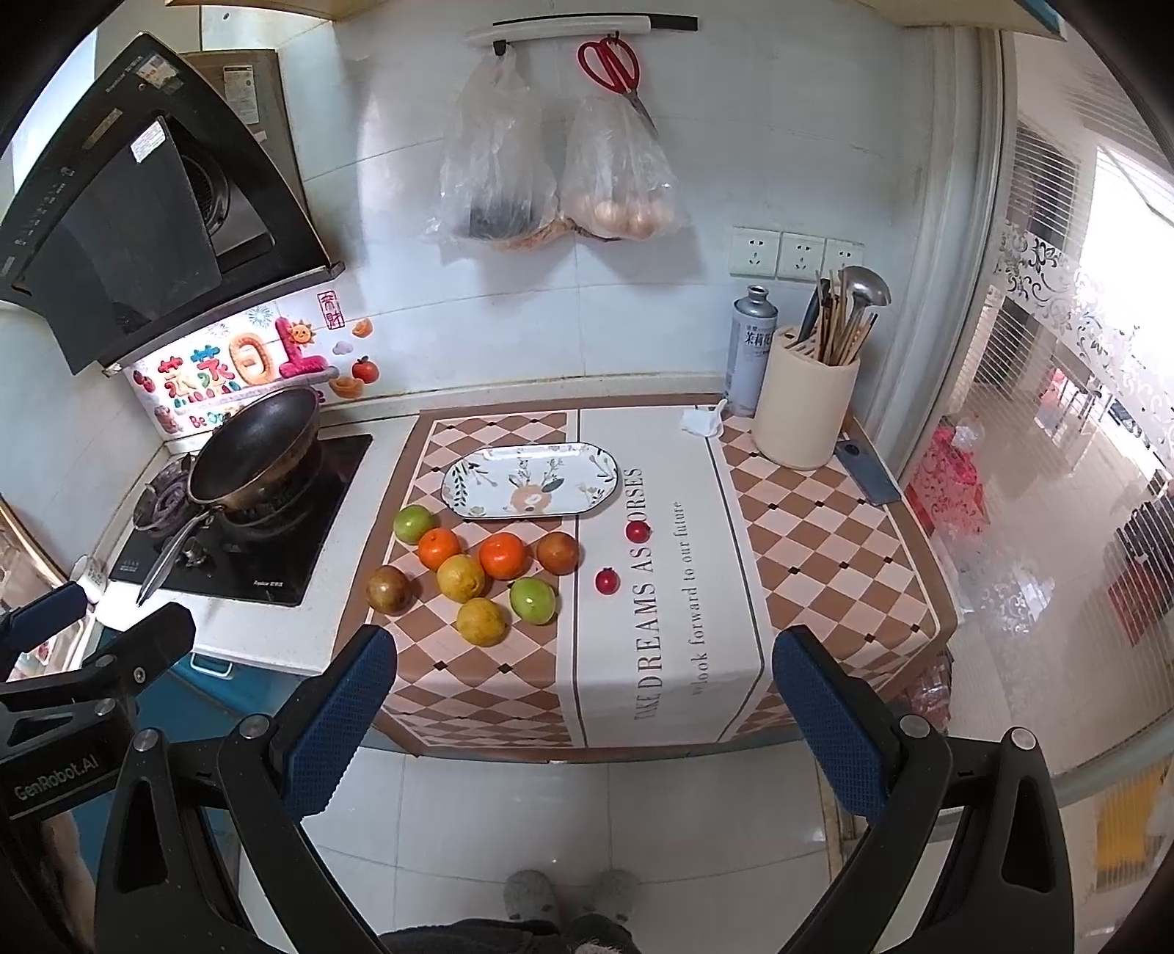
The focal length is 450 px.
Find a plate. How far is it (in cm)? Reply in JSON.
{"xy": [523, 481], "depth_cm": 72.4}
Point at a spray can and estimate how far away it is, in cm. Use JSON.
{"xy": [756, 319], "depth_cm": 67.7}
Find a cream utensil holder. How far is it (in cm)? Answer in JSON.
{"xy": [805, 398], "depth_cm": 61.8}
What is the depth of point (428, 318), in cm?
75.7
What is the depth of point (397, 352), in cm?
80.6
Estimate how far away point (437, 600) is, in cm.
58.7
